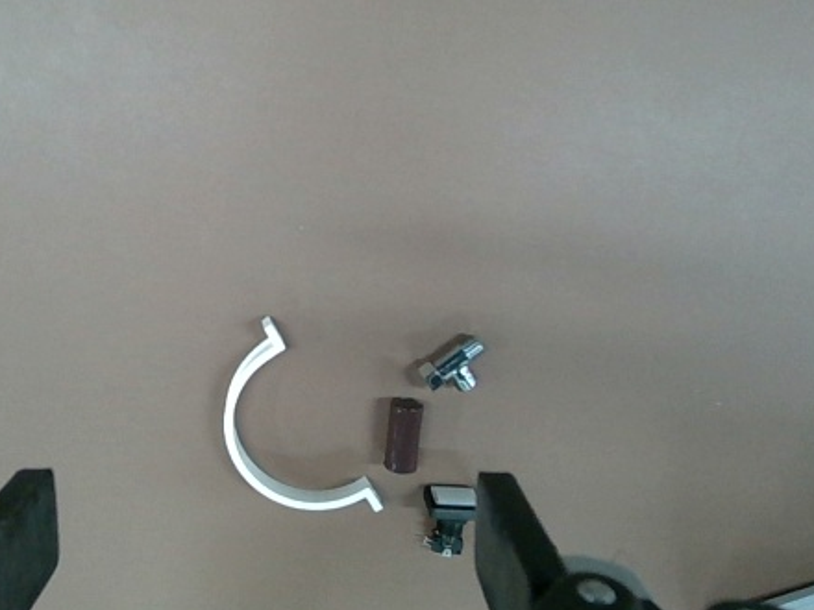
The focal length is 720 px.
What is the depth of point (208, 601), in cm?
66.1
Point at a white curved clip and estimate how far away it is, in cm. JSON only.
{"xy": [271, 346], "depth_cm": 61.4}
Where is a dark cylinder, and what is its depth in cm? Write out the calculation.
Position in the image: (406, 411)
Opposite edges: (400, 472), (407, 399)
Apparent size = √((407 − 400)² + (472 − 399)²) = 73 px
Real size ≈ 6.6 cm
Distance from the camera = focal length × real size ÷ apparent size = 720 × 6.6 ÷ 73 = 65.1 cm
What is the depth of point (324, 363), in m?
0.638
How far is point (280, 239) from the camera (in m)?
0.619
